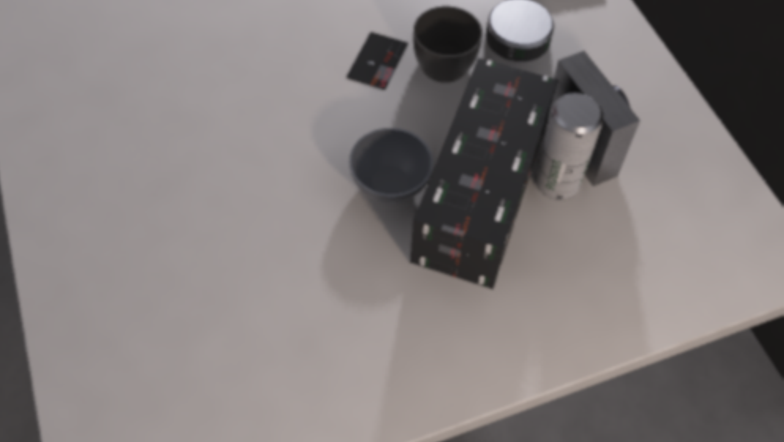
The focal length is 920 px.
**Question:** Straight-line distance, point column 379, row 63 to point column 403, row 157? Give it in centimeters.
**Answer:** 15.7

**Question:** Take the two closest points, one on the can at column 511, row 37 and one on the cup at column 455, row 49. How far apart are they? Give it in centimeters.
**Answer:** 2.4

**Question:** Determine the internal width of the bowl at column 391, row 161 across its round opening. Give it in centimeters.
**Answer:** 8.9

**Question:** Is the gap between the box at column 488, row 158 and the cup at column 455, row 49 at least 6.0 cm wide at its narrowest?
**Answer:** No.

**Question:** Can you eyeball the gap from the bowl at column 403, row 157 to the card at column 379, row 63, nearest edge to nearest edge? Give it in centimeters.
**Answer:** 9.9

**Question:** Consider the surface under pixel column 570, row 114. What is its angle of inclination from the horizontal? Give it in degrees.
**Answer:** 1

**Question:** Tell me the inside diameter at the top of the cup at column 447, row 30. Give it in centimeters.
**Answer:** 8.0

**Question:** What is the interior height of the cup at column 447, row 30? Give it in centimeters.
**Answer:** 5.8

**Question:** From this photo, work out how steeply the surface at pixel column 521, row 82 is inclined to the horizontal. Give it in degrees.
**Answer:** 0

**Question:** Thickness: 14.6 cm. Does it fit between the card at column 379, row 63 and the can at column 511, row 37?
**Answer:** No.

